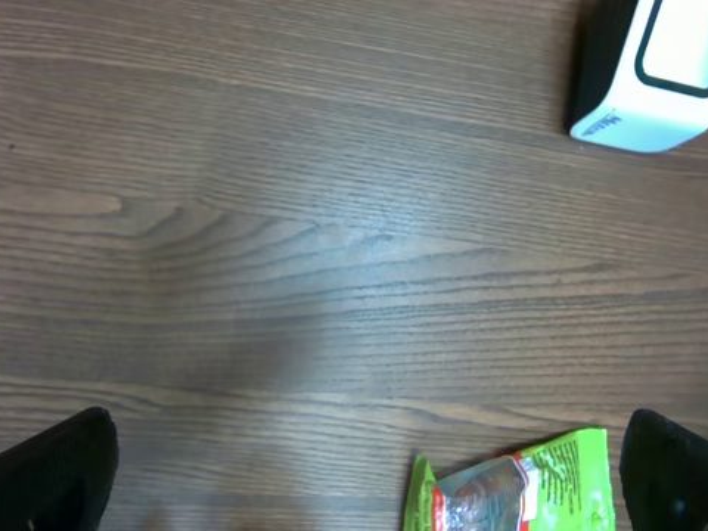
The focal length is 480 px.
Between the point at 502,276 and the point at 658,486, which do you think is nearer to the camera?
the point at 658,486

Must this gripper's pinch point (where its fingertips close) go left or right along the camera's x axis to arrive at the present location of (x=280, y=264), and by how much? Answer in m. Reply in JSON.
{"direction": "left", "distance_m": 0.052}

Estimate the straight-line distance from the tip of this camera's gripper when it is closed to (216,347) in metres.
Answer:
0.254

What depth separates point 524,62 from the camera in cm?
37.2

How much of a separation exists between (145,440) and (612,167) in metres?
0.406

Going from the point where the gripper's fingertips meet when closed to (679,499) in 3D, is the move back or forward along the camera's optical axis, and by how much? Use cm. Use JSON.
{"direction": "back", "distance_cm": 2.4}

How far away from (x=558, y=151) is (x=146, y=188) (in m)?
0.308

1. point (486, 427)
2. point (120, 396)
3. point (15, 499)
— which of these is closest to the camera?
point (15, 499)

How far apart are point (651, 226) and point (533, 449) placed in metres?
0.206

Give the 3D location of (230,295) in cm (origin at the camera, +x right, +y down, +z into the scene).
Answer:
(-8.5, 2.1, 33.1)

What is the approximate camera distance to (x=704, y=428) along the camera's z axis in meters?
0.395

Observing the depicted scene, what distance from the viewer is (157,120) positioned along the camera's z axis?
1.068ft

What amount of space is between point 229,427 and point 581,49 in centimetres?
39.5

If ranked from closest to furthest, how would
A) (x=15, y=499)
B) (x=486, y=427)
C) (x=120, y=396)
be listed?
(x=15, y=499)
(x=120, y=396)
(x=486, y=427)

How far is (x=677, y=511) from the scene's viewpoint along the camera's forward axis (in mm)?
72

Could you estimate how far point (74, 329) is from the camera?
0.314 m

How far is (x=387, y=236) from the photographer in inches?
13.82

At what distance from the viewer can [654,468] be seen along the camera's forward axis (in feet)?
0.251

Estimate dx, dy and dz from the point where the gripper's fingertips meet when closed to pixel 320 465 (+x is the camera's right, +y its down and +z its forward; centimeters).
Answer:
(-2.4, 10.8, 24.5)

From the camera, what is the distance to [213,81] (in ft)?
1.090

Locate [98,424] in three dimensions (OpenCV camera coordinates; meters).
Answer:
(-0.048, 0.030, 0.091)

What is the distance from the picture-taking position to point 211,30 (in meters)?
0.333

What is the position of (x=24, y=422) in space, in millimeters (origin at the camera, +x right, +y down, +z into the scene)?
(-212, 101, 308)

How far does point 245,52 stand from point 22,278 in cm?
21.1

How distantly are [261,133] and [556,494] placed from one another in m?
0.341

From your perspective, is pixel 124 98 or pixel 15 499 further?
pixel 124 98

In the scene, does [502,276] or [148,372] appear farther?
[502,276]
